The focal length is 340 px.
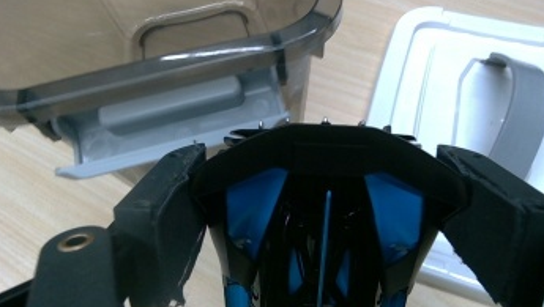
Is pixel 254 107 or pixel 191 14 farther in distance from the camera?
pixel 191 14

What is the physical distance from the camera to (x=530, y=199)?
0.06m

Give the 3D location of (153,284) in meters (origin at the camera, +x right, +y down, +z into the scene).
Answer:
(-0.023, 0.025, 0.069)

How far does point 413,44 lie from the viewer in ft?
0.95

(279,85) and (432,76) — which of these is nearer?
(279,85)

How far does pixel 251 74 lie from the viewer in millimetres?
143

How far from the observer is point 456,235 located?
0.268 ft

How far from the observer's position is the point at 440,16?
0.30 metres

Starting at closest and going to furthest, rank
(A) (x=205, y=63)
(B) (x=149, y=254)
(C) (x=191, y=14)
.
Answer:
1. (B) (x=149, y=254)
2. (A) (x=205, y=63)
3. (C) (x=191, y=14)

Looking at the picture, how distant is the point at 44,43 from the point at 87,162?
0.381ft

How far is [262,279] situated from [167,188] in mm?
39

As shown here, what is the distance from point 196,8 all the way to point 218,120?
0.798ft

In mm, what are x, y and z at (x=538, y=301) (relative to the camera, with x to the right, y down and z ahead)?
(53, 30, 66)

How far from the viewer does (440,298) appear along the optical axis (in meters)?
0.20

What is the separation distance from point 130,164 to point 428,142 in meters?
0.20

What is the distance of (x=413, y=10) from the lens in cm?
30.5

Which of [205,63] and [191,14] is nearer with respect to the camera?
[205,63]

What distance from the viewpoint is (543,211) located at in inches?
2.36

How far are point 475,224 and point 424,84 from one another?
21.7cm

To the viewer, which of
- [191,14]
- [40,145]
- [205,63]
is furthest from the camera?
[191,14]

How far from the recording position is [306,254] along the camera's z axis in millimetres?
90

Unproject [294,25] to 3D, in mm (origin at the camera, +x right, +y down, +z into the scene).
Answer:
(9, -50, 131)

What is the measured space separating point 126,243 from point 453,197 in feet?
0.23
